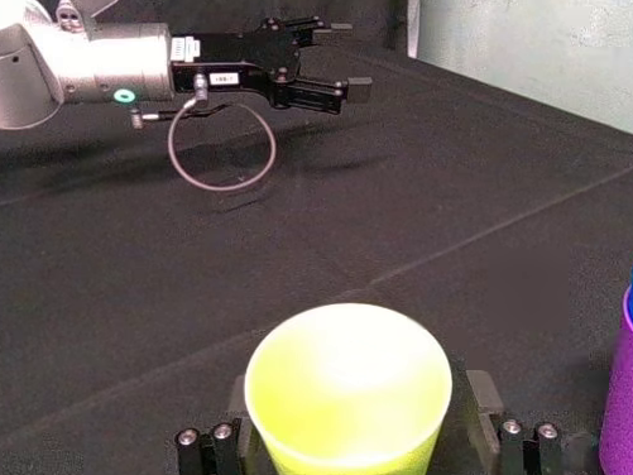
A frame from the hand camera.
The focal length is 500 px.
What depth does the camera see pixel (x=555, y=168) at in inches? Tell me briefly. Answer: Looks like 16.8 inches.
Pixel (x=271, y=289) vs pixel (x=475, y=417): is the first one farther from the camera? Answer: Yep
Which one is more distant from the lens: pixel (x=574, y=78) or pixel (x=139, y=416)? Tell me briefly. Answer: I think pixel (x=574, y=78).
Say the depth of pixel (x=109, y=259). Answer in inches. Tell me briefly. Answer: 14.1 inches.
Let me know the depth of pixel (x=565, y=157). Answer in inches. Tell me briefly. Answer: Roughly 17.4 inches from the viewpoint.
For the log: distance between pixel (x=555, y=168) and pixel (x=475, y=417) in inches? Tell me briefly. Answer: The distance is about 13.0 inches.
